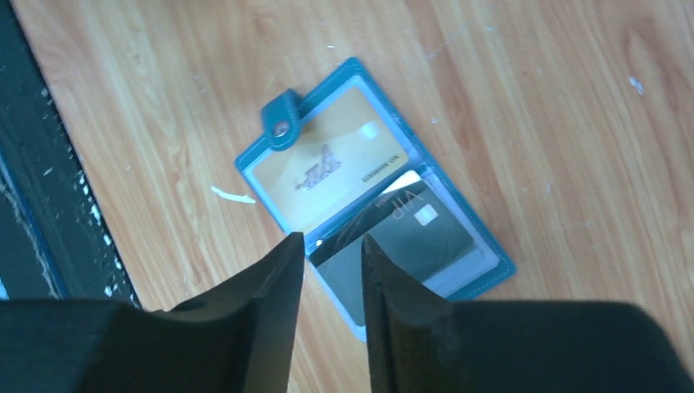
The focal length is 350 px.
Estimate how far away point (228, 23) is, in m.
0.224
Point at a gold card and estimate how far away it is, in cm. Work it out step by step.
Location: (345, 155)
Endpoints: (273, 202), (382, 122)
Apparent size = sqrt((382 - 273)**2 + (202 - 122)**2) = 135 px
Real size ~ 8.4 cm
Depth = focal length * real size / apparent size = 350 * 8.4 / 135 = 21.8 cm
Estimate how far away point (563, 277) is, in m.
0.202
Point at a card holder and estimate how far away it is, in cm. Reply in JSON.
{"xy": [345, 176], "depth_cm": 21.1}
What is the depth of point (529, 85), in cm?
19.2
